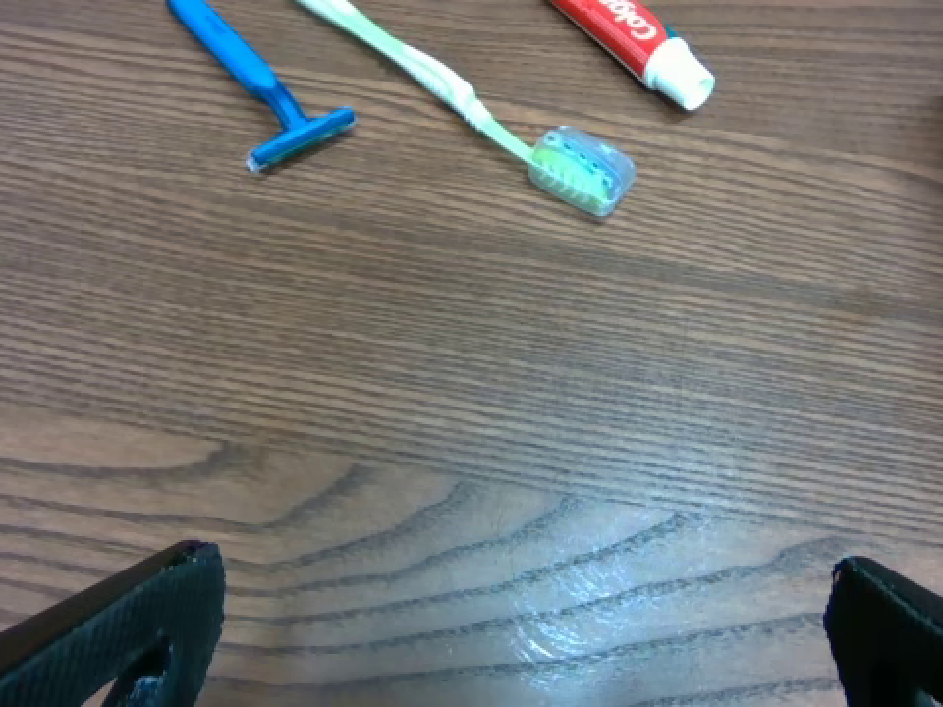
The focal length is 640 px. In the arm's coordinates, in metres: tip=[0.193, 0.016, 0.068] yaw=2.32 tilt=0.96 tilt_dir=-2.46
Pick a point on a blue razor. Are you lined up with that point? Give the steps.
Blue razor: at (305, 130)
Going straight down, the gripper lands at: (488, 633)
Gap right in the image ≈ -0.072 m
Gap up in the image ≈ 0.165 m
Image right, in the arm's axes = (cos(yaw), sin(yaw)) = (cos(2.32), sin(2.32)) = (-0.681, 0.732)
Image up, in the arm's axes = (-sin(yaw), cos(yaw)) = (-0.732, -0.681)
Move = gap right · image right + gap up · image up = -0.072 · (-0.681, 0.732) + 0.165 · (-0.732, -0.681) = (-0.072, -0.165) m
New position = tip + move = (0.193, 0.016) + (-0.072, -0.165) = (0.121, -0.149) m
Length of the move = √((-0.072)² + (-0.165)²) = 0.180 m
Lined up (within 0.02 m)? 0.180 ≥ 0.02, so no
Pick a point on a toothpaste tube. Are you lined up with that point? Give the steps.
Toothpaste tube: at (641, 48)
Going straight down, the gripper lands at: (488, 633)
Gap right in the image ≈ 0.054 m
Gap up in the image ≈ 0.220 m
Image right, in the arm's axes = (cos(yaw), sin(yaw)) = (cos(2.32), sin(2.32)) = (-0.681, 0.732)
Image up, in the arm's axes = (-sin(yaw), cos(yaw)) = (-0.732, -0.681)
Move = gap right · image right + gap up · image up = 0.054 · (-0.681, 0.732) + 0.220 · (-0.732, -0.681) = (-0.198, -0.110) m
New position = tip + move = (0.193, 0.016) + (-0.198, -0.110) = (-0.005, -0.094) m
Length of the move = √((-0.198)² + (-0.110)²) = 0.227 m
Lined up (within 0.02 m)? 0.227 ≥ 0.02, so no
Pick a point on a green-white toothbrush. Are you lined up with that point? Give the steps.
Green-white toothbrush: at (580, 167)
Going straight down, the gripper lands at: (488, 633)
Gap right in the image ≈ 0.027 m
Gap up in the image ≈ 0.154 m
Image right, in the arm's axes = (cos(yaw), sin(yaw)) = (cos(2.32), sin(2.32)) = (-0.681, 0.732)
Image up, in the arm's axes = (-sin(yaw), cos(yaw)) = (-0.732, -0.681)
Move = gap right · image right + gap up · image up = 0.027 · (-0.681, 0.732) + 0.154 · (-0.732, -0.681) = (-0.131, -0.085) m
New position = tip + move = (0.193, 0.016) + (-0.131, -0.085) = (0.062, -0.069) m
Length of the move = √((-0.131)² + (-0.085)²) = 0.156 m
Lined up (within 0.02 m)? 0.156 ≥ 0.02, so no
